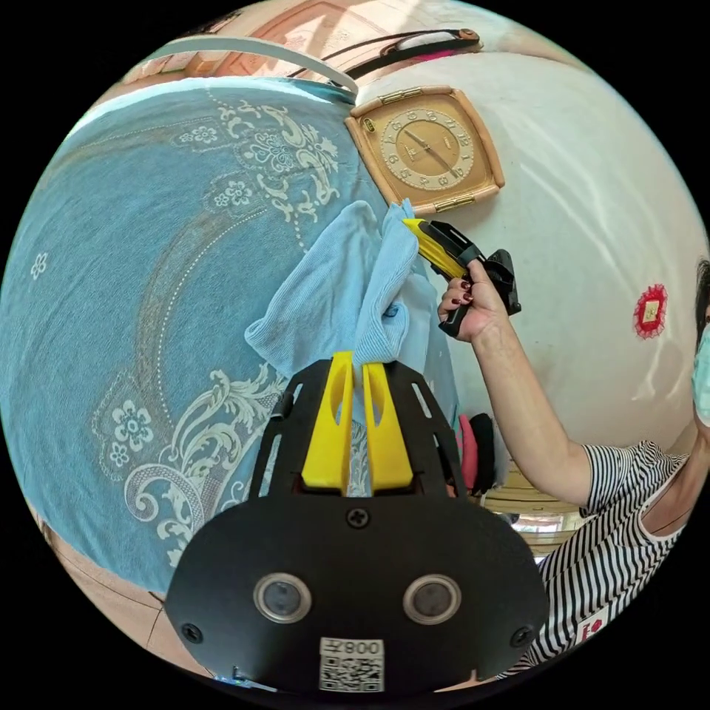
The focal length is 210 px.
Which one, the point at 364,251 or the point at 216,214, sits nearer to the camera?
the point at 216,214

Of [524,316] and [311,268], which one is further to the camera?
[524,316]

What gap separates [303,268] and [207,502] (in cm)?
42.4

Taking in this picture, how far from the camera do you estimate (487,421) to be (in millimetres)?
1400

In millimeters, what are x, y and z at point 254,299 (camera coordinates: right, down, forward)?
(-170, -97, 305)

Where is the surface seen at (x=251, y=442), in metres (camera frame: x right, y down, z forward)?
(-0.170, 0.131, 0.287)

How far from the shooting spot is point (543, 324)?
96.9cm

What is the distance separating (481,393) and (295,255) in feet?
5.85

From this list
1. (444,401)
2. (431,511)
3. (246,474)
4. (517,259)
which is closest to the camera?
(431,511)

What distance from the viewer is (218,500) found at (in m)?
0.22

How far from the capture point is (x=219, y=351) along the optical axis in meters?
0.26

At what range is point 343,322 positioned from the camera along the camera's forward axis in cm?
43.8

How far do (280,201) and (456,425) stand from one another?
1.68 meters

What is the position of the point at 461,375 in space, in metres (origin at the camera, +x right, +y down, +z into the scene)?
(0.826, 0.127, 1.555)

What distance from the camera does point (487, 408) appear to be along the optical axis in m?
1.71

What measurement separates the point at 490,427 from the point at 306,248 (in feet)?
5.49

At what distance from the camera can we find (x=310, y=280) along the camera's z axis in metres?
0.37

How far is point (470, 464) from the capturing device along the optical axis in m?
1.25

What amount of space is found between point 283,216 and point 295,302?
196 millimetres

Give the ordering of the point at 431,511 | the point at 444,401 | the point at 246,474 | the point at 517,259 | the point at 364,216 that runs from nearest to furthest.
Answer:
the point at 431,511
the point at 246,474
the point at 364,216
the point at 517,259
the point at 444,401

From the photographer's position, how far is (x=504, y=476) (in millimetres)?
1129

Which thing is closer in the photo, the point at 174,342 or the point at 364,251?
the point at 174,342

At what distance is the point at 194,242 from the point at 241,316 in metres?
0.14
